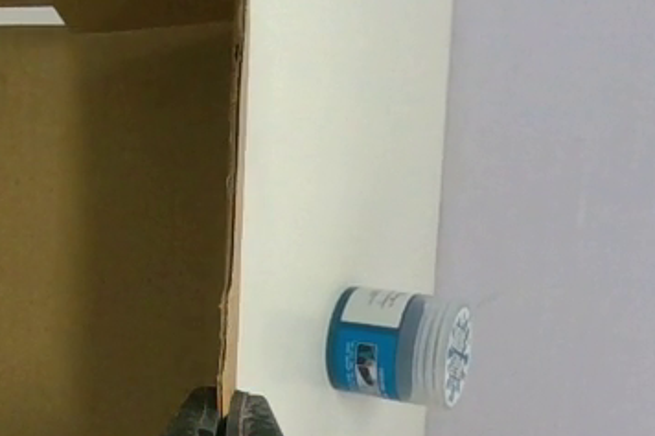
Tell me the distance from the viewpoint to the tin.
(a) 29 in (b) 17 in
b

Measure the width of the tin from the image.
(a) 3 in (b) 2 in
a

